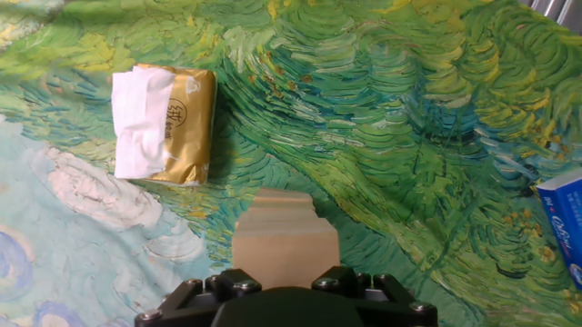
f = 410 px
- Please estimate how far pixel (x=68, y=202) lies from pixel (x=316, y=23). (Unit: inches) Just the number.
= 15.2
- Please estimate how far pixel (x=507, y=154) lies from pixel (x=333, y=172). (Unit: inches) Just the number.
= 9.0
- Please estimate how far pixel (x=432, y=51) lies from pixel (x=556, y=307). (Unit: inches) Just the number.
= 14.6
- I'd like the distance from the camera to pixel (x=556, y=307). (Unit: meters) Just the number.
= 0.537
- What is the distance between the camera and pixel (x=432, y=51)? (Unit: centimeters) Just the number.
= 53.8
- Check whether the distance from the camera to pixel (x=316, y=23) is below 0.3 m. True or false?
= false
